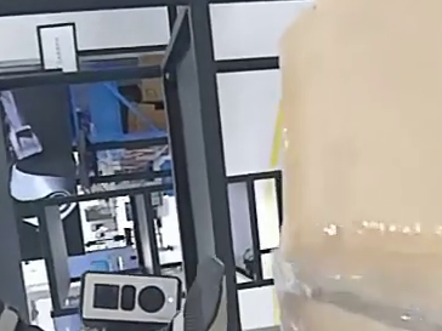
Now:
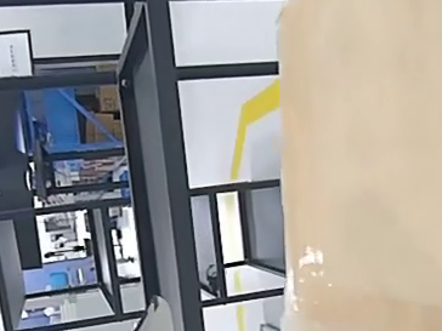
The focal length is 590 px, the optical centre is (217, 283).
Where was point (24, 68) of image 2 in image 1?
[70, 60]
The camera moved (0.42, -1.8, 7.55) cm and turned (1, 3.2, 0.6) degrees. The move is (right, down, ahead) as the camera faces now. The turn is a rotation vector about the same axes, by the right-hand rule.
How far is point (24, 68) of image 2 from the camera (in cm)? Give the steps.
Same point in image 1: (70, 60)
Lens distortion: too large to triangulate
Estimated depth ≈ 295.2 cm
